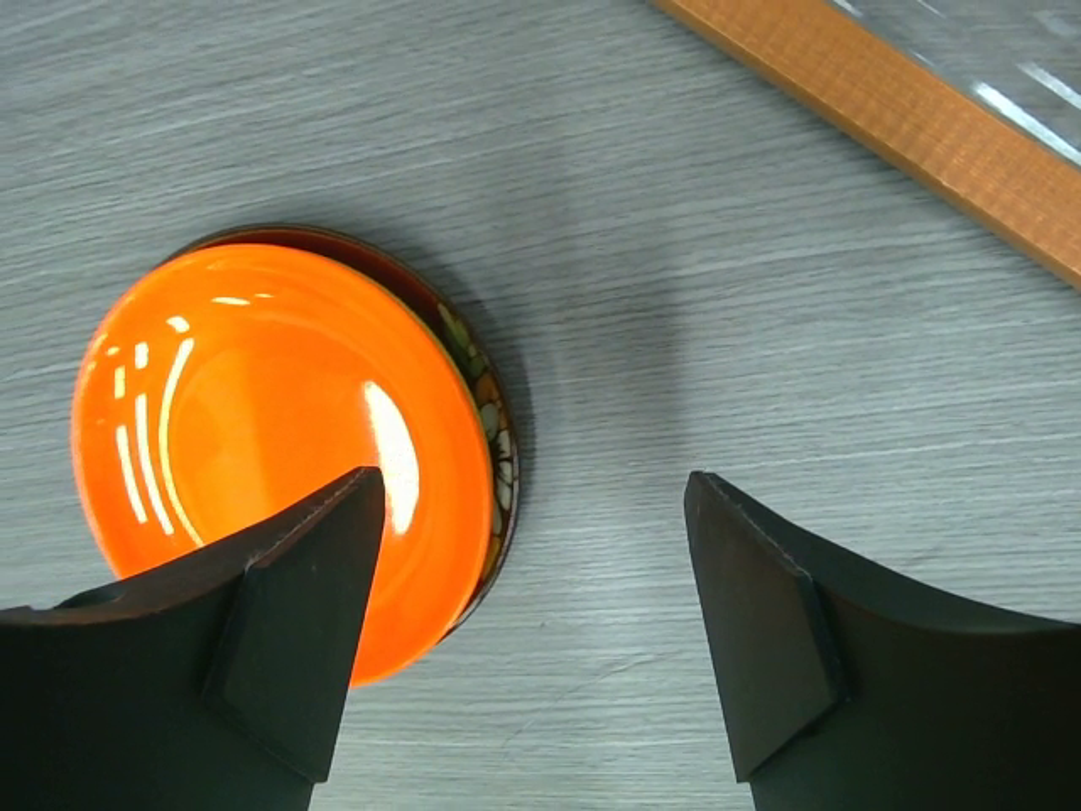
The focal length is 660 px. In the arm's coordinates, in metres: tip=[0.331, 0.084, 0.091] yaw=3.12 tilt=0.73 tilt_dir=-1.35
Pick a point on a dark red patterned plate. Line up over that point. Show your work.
Dark red patterned plate: pixel (499, 450)
Where the gripper would land: (580, 422)
Gap right in the image ~ -0.023 m
Gap up in the image ~ -0.006 m
Image right, in the arm's axes = (cos(yaw), sin(yaw)) = (cos(3.12), sin(3.12)) = (-1.000, 0.022)
Image up, in the arm's axes = (-sin(yaw), cos(yaw)) = (-0.022, -1.000)
Move = gap right * image right + gap up * image up = -0.023 * (-1.000, 0.022) + (-0.006) * (-0.022, -1.000) = (0.023, 0.005) m
New position = tip + move = (0.331, 0.084) + (0.023, 0.005) = (0.354, 0.089) m
Distance to move = sqrt(0.023**2 + 0.005**2) = 0.024 m
Lined up to begin with (within 0.02 m)? 0.024 >= 0.02, so no
